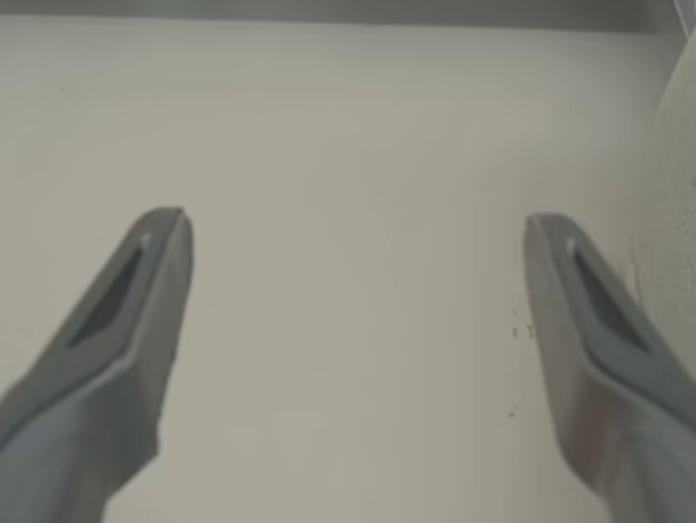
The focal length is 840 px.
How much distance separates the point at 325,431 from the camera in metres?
0.446

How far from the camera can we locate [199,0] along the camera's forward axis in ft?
2.139

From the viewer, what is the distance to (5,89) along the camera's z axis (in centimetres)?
59.4

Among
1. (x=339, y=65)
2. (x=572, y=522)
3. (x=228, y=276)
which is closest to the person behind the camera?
(x=572, y=522)

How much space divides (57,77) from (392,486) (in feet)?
1.250

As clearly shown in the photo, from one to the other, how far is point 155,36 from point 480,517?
1.370ft

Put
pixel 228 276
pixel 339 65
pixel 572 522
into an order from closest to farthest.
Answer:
pixel 572 522 → pixel 228 276 → pixel 339 65

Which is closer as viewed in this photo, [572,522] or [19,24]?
[572,522]

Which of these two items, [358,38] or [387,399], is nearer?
[387,399]

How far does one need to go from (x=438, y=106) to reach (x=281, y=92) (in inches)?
4.41

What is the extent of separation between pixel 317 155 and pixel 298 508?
0.756ft

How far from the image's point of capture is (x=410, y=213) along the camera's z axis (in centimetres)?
52.7

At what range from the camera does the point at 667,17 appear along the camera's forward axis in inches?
24.96

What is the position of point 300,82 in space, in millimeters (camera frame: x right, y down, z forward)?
(-35, -130, 595)

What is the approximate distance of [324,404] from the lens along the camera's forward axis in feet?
1.491

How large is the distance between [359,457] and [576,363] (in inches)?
14.25

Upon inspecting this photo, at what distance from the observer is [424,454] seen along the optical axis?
0.439m

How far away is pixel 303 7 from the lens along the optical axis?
645mm

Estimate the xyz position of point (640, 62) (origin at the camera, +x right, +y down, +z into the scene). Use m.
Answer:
(0.214, -0.145, 0.602)

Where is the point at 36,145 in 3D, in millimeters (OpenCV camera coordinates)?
(-214, -79, 561)

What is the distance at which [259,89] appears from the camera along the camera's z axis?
591 mm

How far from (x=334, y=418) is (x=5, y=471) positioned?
1.254ft
